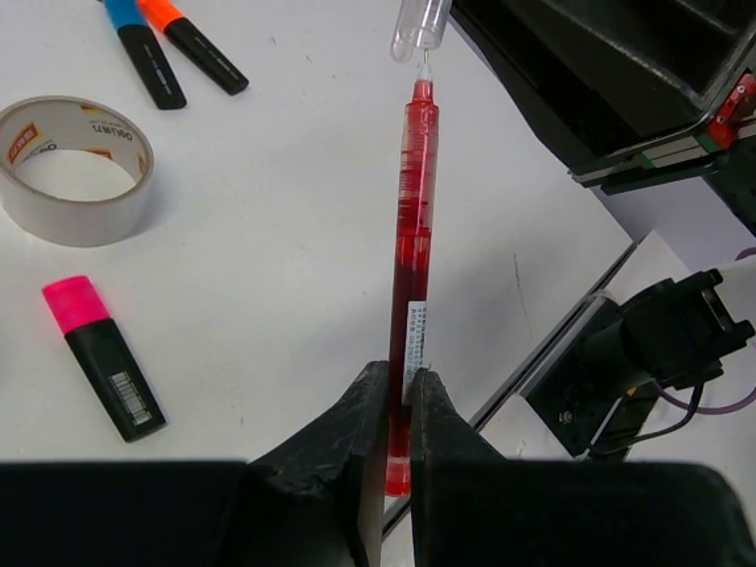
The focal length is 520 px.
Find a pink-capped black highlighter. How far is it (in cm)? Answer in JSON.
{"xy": [89, 329], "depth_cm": 30.0}
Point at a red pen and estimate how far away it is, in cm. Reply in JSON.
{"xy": [418, 159], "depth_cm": 13.6}
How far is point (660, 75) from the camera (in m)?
0.122
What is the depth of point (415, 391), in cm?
12.4
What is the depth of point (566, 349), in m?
0.506
